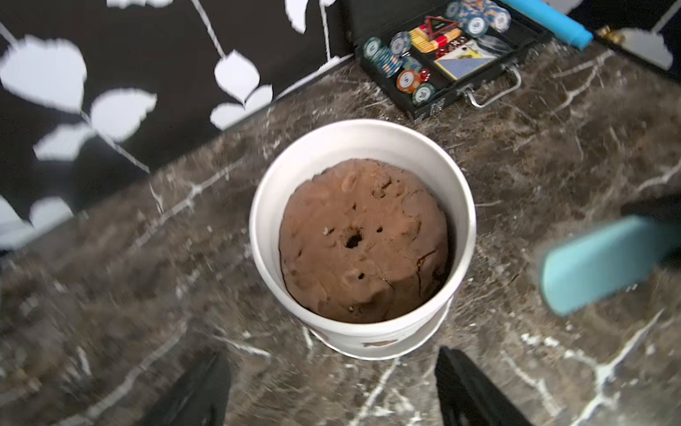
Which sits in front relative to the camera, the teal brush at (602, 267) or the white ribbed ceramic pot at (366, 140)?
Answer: The teal brush.
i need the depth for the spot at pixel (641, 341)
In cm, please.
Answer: 34.9 cm.
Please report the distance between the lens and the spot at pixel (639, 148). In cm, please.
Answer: 44.7 cm.
